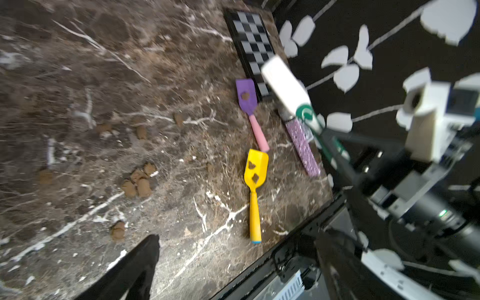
sideways move to the yellow hand trowel near (256, 169) (inches; positive means right) = 2.1
the yellow hand trowel near (256, 169) depth value (inches) = 17.0
